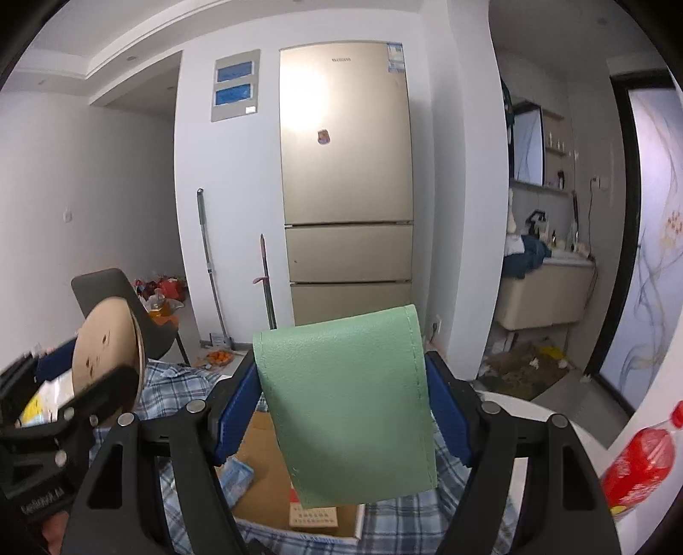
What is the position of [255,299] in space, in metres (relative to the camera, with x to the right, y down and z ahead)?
(-0.575, 0.097, 1.704)

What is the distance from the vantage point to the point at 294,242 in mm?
1050

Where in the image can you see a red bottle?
(640, 457)

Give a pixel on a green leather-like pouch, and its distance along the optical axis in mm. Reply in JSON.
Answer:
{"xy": [348, 410], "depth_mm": 97}

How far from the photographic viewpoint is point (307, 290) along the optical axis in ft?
3.653

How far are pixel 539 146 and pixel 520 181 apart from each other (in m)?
0.385

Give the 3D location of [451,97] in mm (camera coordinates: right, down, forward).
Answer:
(544, -914, 956)

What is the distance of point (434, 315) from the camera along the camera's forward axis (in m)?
1.521

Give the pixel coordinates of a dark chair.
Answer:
(106,282)

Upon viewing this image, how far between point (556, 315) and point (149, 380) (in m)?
1.845

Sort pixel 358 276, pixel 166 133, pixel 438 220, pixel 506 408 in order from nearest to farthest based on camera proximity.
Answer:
pixel 506 408
pixel 358 276
pixel 438 220
pixel 166 133

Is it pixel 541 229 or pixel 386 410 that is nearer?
pixel 386 410

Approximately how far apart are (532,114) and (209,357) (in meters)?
2.938

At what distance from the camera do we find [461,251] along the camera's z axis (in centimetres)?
111.6

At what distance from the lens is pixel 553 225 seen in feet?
4.517

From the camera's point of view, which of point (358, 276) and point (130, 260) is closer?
point (358, 276)

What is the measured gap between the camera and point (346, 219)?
3.300 ft

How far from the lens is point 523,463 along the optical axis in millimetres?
258

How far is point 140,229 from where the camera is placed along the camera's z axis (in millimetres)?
2362

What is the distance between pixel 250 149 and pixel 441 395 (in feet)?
5.417
